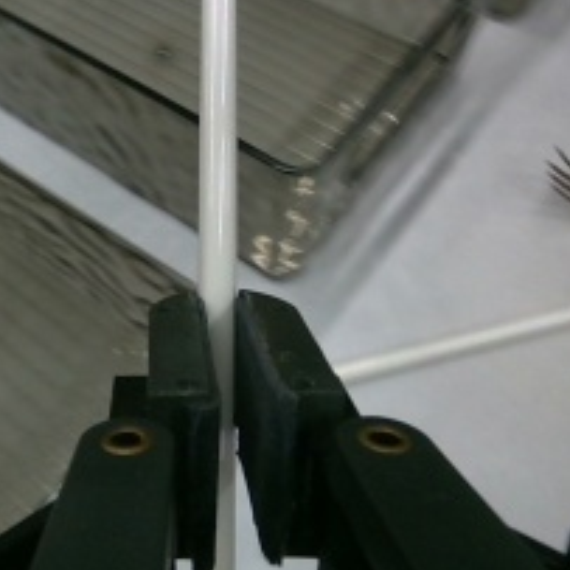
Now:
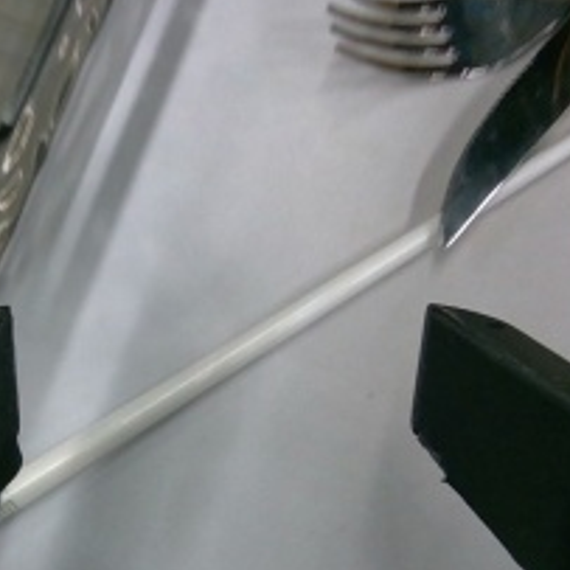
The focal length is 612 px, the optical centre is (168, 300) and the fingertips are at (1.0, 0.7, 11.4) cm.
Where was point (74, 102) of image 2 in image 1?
[371, 183]
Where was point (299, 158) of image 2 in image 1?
[510, 248]
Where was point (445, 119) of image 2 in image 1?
out of view
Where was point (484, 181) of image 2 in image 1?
out of view
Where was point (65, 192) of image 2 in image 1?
[356, 233]
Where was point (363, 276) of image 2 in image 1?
[540, 323]
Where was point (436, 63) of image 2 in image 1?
out of view
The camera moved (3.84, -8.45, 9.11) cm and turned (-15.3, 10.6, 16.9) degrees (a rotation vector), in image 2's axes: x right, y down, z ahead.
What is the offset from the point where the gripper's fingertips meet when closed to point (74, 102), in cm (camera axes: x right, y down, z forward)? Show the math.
In image 1: (371, 183)
Lens distortion: small
Corrected for the turn = (371, 183) rotated by (15.3, -10.6, -16.9) degrees = (197, -33)
Parallax in y = -33 − 102 = -135 px
Pixels from centre = -33 − 300 = -333 px
Depth = (focal length × move down − pixels from centre × move ahead) / parallax = (612 × (-8.45) − (-333) × 9.11) / (-135) = (-5171.4 − (-3033.63)) / (-135) = -2137.77 / (-135) = 15.8 cm
Right of the camera = (x − centre x) × depth / focal length = (74 − 168) × 15.8 / 612 = -2.4 cm
Down from the camera = (y − centre y) × depth / focal length = (102 − 300) × 15.8 / 612 = -5.1 cm
From the fingertips = (right, down, depth) − fingertips = (-2.4, -5.1, 15.8) − (1.0, 0.7, 11.4) = (-3.4, -5.8, 4.4) cm
Would the fingertips close on that exact spot? no
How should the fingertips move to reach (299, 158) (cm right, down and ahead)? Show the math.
In image 1: (510, 248)
Lens distortion: small
Corrected for the turn = (510, 248) rotated by (15.3, -10.6, -16.9) degrees = (342, 5)
Parallax in y = 5 − 158 = -153 px
Pixels from centre = 5 − 300 = -295 px
Depth = (focal length × move down − pixels from centre × move ahead) / parallax = (612 × (-8.45) − (-295) × 9.11) / (-153) = (-5171.4 − (-2687.45)) / (-153) = -2483.95 / (-153) = 16.2 cm
Right of the camera = (x − centre x) × depth / focal length = (299 − 168) × 16.2 / 612 = 3.5 cm
Down from the camera = (y − centre y) × depth / focal length = (158 − 300) × 16.2 / 612 = -3.8 cm
From the fingertips = (right, down, depth) − fingertips = (3.5, -3.8, 16.2) − (1.0, 0.7, 11.4) = (2.5, -4.5, 4.8) cm
Would the fingertips close on that exact spot? no
